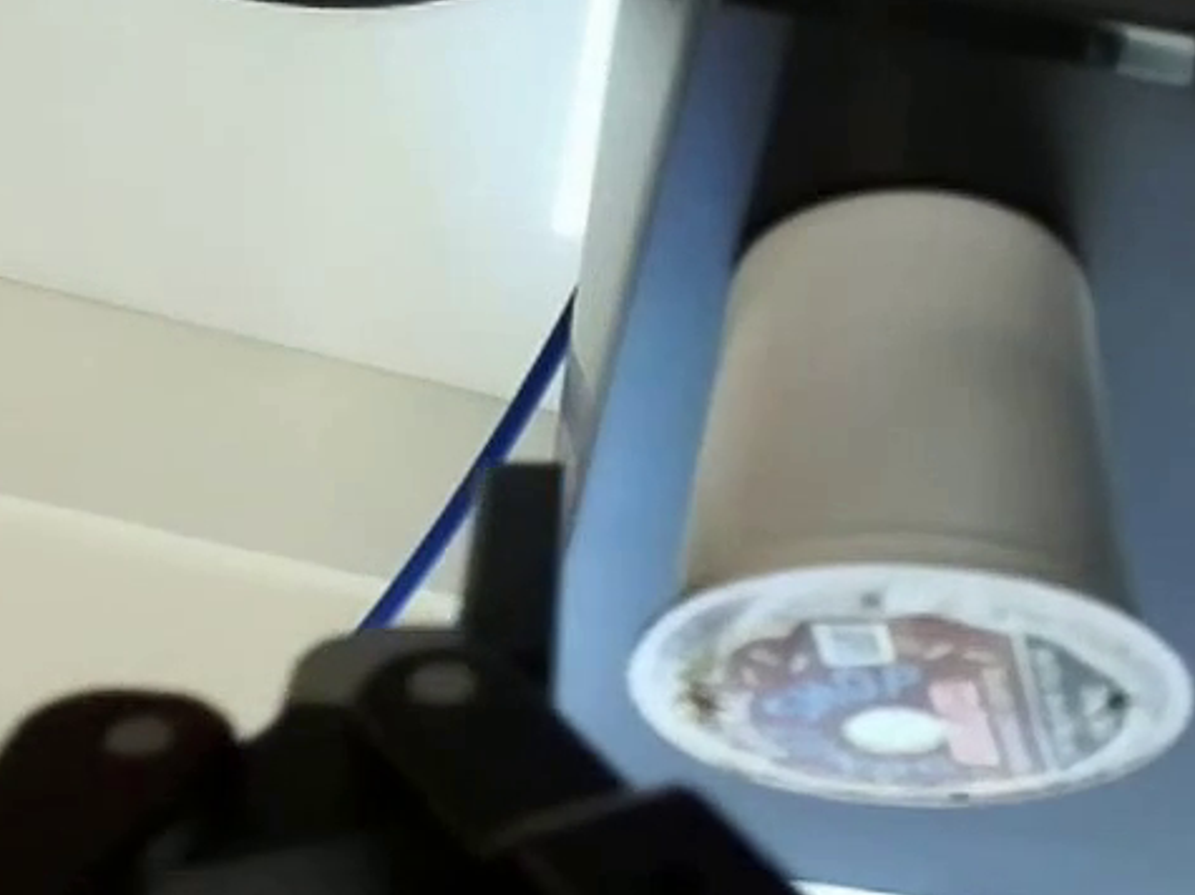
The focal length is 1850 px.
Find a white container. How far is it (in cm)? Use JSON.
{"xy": [906, 659], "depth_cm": 16.3}
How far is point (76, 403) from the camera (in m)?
0.780
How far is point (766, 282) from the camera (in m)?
0.183
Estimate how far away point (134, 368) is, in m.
0.791
